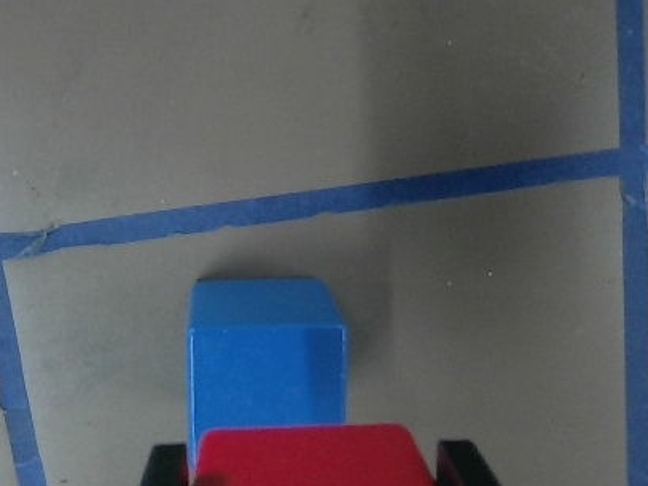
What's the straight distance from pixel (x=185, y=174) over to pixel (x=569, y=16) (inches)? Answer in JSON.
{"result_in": 5.7}
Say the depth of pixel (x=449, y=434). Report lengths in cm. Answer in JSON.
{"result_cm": 29.6}
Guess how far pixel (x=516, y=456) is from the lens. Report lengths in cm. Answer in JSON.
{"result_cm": 30.2}
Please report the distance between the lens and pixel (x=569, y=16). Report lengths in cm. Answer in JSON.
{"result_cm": 26.2}
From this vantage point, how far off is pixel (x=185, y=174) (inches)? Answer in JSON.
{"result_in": 10.1}
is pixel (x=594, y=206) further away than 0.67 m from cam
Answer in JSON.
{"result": false}
